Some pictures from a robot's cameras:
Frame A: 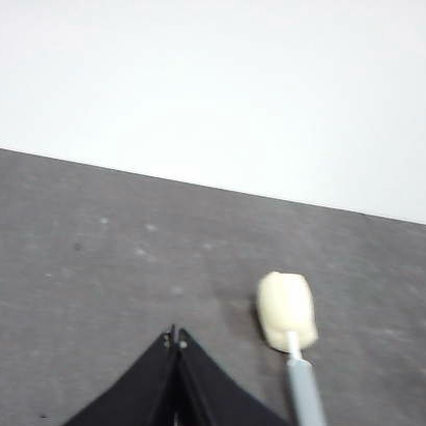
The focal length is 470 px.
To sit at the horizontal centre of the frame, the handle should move left.
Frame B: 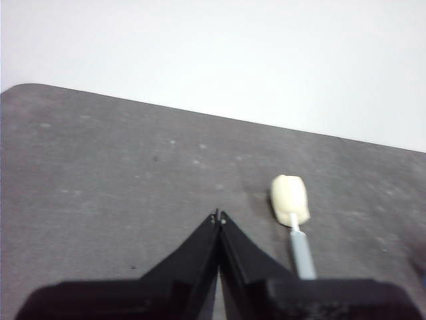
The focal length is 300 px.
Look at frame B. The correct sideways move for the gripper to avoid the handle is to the left.
